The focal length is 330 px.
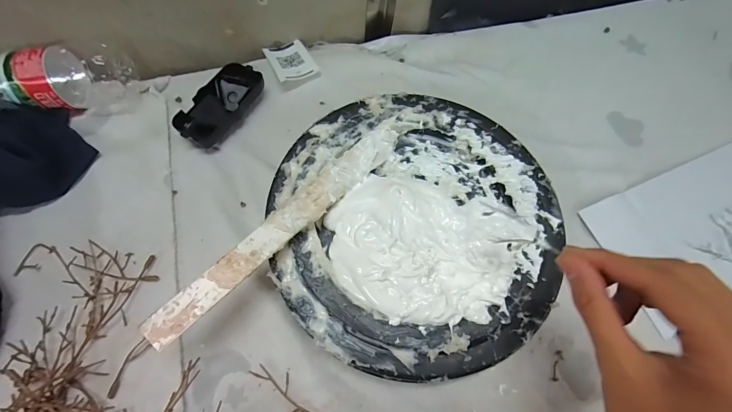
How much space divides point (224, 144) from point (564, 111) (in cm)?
42.6

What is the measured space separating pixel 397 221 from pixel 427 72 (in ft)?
0.79

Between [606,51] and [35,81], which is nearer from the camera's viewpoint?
[35,81]

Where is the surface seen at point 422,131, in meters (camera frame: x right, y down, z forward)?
(0.062, -0.081, 0.358)

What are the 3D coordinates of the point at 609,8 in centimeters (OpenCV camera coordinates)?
(37.9, -30.8, 51.3)

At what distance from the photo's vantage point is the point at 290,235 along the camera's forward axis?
274 mm

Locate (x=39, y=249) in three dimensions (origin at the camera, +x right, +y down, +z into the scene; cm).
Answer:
(-31.9, 4.3, 32.2)

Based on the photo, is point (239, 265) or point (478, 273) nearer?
point (239, 265)

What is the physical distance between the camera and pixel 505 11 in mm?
502

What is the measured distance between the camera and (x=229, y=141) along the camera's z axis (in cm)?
37.4

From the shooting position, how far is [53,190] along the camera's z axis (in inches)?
13.32

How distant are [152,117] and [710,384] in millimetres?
494

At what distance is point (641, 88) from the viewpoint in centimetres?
45.3

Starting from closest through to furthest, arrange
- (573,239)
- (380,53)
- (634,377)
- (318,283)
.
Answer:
(634,377), (318,283), (573,239), (380,53)

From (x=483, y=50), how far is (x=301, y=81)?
0.860ft

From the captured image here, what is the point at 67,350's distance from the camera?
0.28 meters

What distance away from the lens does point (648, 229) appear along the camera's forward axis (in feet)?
1.21

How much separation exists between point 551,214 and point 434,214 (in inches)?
4.51

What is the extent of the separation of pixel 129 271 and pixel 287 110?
23.4 cm

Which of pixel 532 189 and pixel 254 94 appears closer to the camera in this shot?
pixel 532 189

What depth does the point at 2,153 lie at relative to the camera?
333 mm

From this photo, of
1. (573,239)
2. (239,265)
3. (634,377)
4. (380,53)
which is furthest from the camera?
(380,53)

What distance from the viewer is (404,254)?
0.28 m
